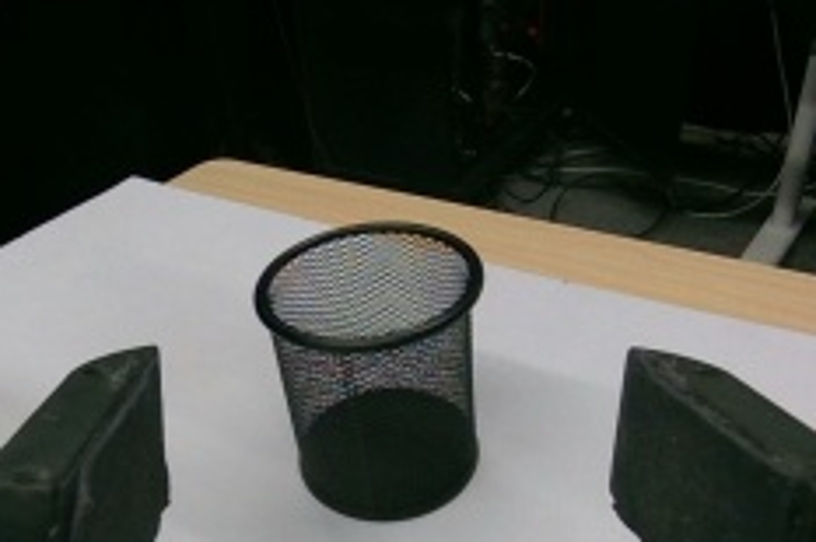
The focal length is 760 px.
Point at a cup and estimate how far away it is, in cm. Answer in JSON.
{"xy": [369, 291], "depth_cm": 33.9}
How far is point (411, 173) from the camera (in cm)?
175.1
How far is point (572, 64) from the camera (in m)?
1.978
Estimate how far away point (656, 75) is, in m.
1.654
